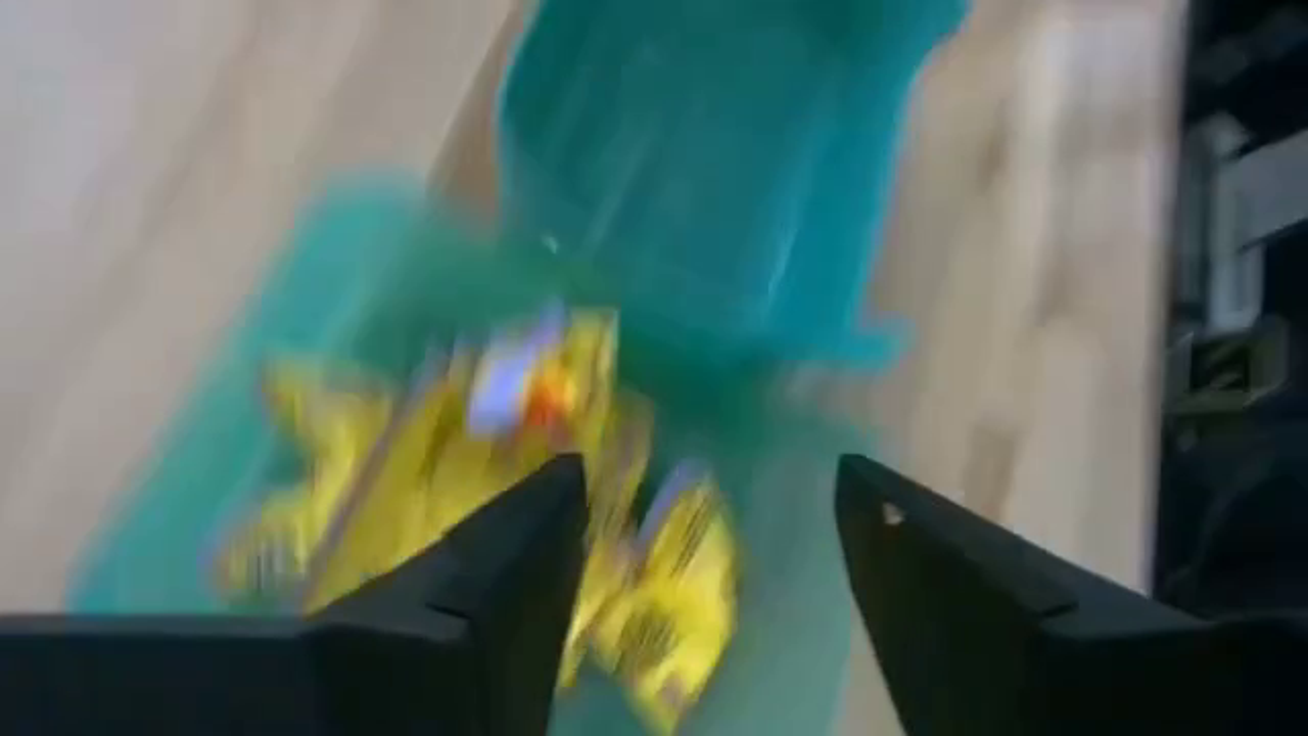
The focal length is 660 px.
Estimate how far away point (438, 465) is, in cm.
17.8
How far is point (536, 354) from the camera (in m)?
0.174
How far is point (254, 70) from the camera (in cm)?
22.8
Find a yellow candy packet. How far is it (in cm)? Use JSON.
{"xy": [665, 626], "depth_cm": 21.9}
